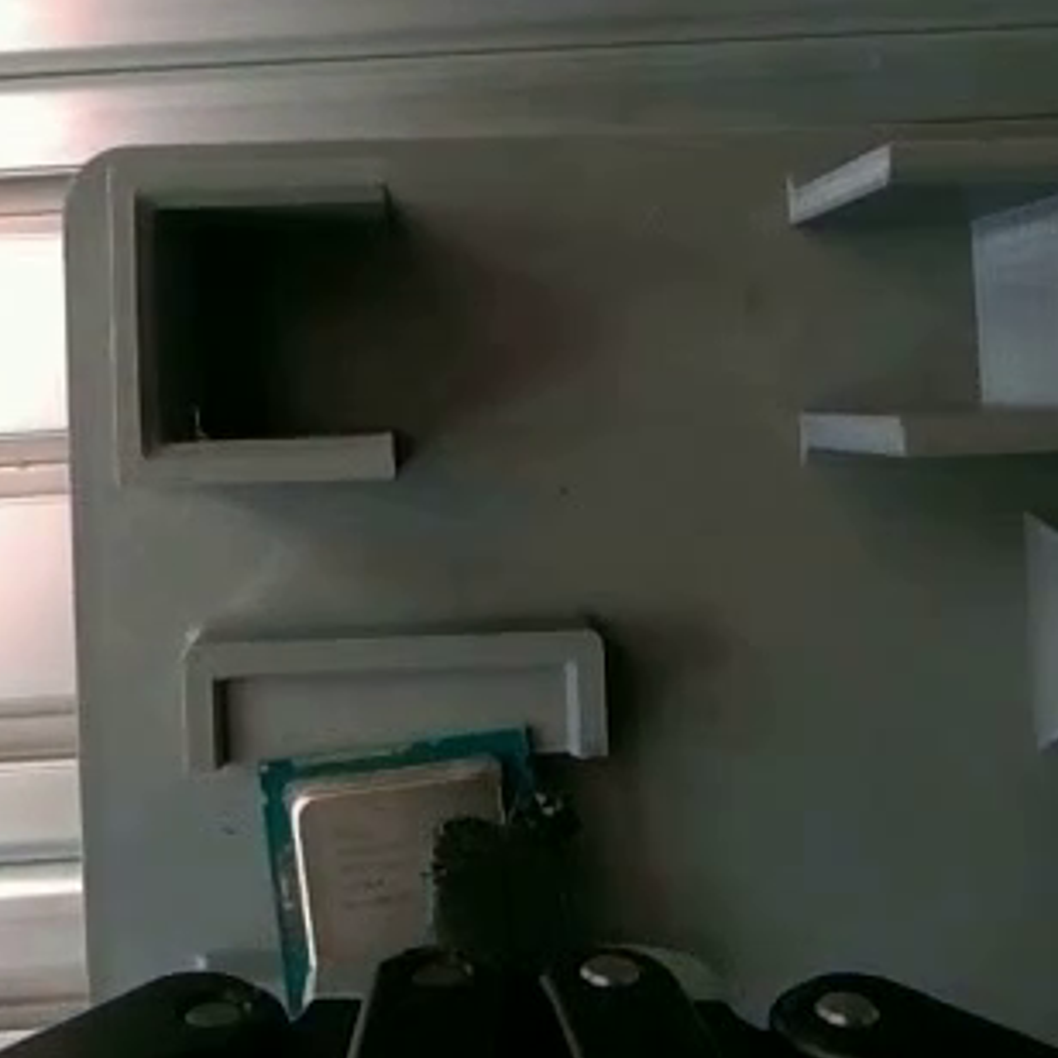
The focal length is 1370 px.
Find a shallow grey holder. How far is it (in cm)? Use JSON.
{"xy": [1056, 211], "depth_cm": 17.8}
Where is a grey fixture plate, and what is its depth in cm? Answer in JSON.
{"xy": [599, 331], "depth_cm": 20.2}
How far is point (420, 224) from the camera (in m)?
0.20
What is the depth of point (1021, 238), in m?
0.19
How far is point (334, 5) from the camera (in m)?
0.21
